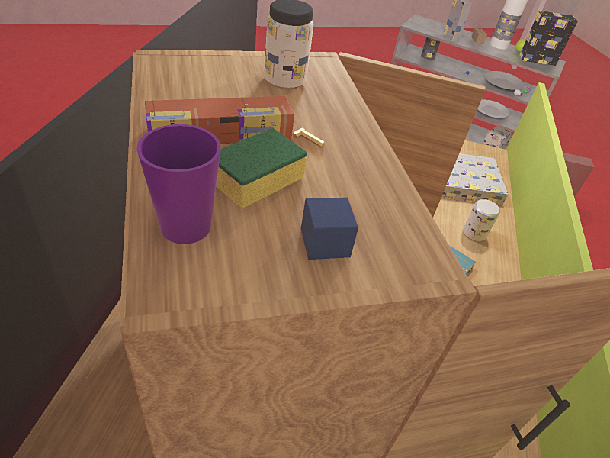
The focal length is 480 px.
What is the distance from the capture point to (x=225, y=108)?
0.576 metres

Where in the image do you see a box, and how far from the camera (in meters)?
[224, 115], 0.564 meters

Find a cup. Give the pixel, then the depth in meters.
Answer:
(181,188), 0.405 meters

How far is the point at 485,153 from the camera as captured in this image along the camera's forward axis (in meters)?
1.810

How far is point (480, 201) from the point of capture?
1.417 meters

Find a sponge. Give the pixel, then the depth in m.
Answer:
(259, 166), 0.503 m

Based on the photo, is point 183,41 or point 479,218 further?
point 479,218

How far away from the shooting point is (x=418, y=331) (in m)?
0.491

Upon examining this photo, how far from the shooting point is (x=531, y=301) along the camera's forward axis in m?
0.489

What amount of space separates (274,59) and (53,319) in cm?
68.1

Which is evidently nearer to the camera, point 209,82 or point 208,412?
point 208,412

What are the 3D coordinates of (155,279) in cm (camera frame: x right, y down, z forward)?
(-13.3, 4.5, 42.9)

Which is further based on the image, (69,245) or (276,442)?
(69,245)

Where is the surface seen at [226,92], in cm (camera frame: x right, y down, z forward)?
(-11.1, -19.1, 67.6)

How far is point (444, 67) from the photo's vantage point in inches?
95.47

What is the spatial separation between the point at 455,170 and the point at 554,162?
33.7 centimetres

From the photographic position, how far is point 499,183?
1.591m

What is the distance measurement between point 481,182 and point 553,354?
1.060 meters

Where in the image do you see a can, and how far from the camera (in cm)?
(481,220), 139.5 cm

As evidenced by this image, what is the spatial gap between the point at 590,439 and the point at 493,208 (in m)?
0.700

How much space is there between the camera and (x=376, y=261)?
47.6 cm
